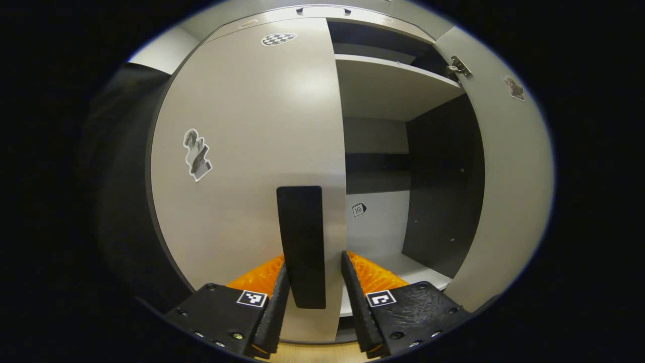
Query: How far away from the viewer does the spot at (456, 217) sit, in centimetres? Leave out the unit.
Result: 23.6
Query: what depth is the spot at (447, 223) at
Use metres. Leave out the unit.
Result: 0.262
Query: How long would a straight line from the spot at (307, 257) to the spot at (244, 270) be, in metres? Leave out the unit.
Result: 0.077
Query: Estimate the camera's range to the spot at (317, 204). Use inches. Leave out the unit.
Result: 4.3
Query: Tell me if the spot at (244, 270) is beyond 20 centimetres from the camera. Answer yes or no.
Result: No.
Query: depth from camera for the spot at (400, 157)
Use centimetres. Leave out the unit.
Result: 41.7
